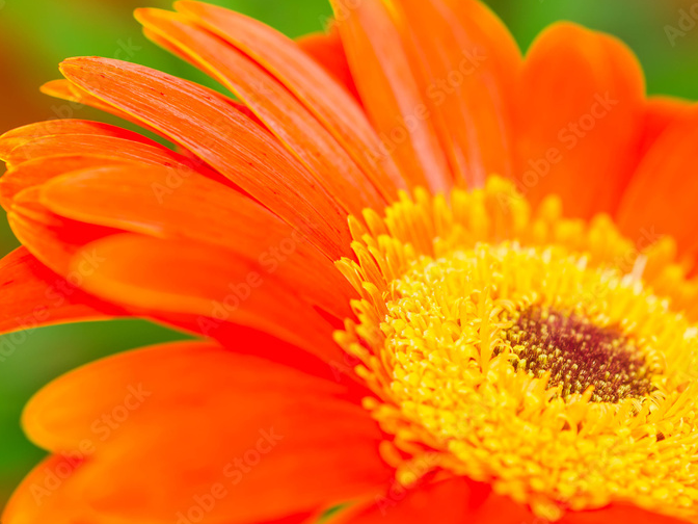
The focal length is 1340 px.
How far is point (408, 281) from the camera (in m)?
0.102
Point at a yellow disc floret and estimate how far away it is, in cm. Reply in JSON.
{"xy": [567, 363], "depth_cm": 10.2}
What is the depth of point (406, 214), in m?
0.105
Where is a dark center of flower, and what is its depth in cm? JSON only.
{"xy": [579, 355], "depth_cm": 10.5}
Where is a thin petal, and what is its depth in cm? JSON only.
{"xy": [199, 223], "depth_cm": 8.1}
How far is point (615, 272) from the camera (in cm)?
11.8
